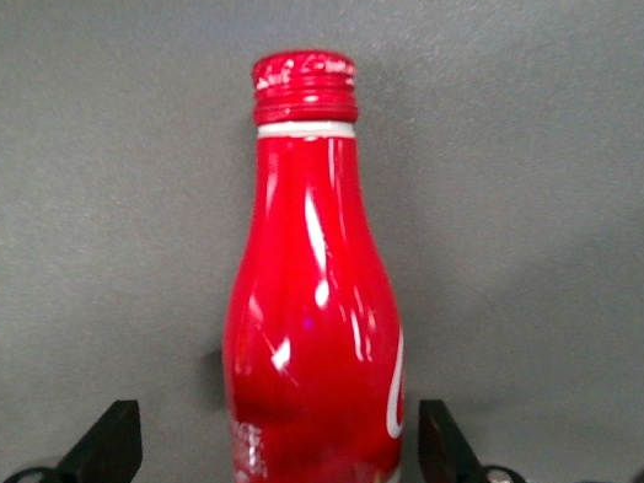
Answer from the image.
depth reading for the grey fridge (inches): No grey fridge visible.
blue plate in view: No.
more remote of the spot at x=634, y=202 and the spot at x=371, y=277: spot at x=634, y=202
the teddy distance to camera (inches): No teddy in view.
